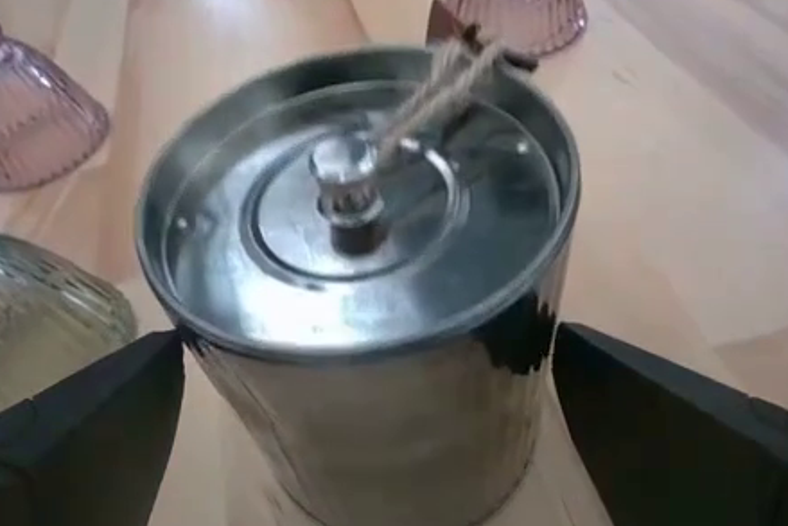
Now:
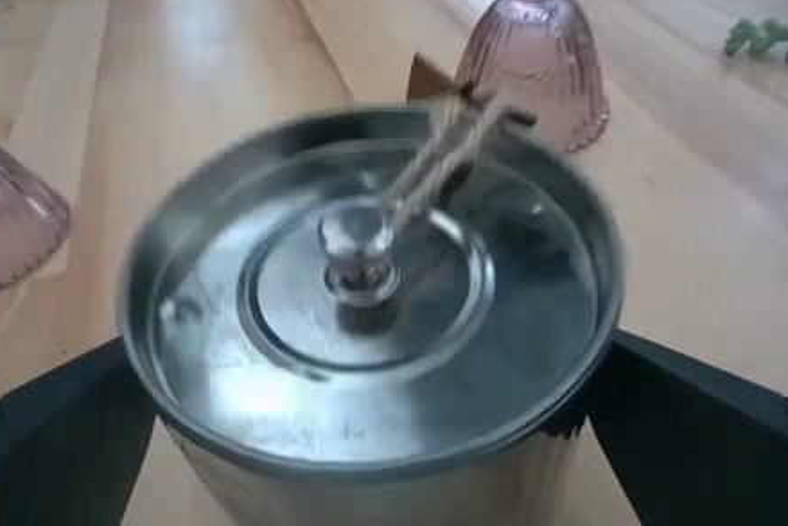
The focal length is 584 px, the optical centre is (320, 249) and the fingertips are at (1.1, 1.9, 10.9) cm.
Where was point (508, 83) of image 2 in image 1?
out of view
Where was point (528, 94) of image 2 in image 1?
[512, 6]
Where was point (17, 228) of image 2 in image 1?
[66, 128]
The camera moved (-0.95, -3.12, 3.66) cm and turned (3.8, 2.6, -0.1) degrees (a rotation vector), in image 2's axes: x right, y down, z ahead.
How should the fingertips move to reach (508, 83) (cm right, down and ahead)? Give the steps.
Same point in image 1: out of view, so can't triangulate
Depth ≈ 22.6 cm
Right of the camera = (x - centre x) · depth / focal length = (508 - 320) · 22.6 / 584 = 7.3 cm
Down from the camera = (y - centre y) · depth / focal length = (83 - 249) · 22.6 / 584 = -6.4 cm
Offset = (right, down, depth) - fingertips = (7.3, -6.4, 22.6) - (1.1, 1.9, 10.9) = (6.2, -8.3, 11.7) cm
Between the fingers? no
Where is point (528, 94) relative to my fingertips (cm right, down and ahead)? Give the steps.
Same point in image 1: (512, 6)
Lens distortion: small
Without the rotation = (512, 6) rotated by (-3.8, -2.6, 0.1) degrees = (479, 53)
Disparity in x = 479 - 528 = -49 px
Pixels from centre = 479 - 320 = 159 px
Depth = (focal length · move right - pixels from centre · move ahead) / disparity = (584 · (-0.95) - 159 · 3.66) / (-49) = (-554.8 - 581.94) / (-49) = -1136.74 / (-49) = 23.2 cm
Right of the camera = (x - centre x) · depth / focal length = (528 - 320) · 23.2 / 584 = 8.3 cm
Down from the camera = (y - centre y) · depth / focal length = (94 - 249) · 23.2 / 584 = -6.2 cm
Offset = (right, down, depth) - fingertips = (8.3, -6.2, 23.2) - (1.1, 1.9, 10.9) = (7.2, -8.1, 12.3) cm
Between the fingers? no
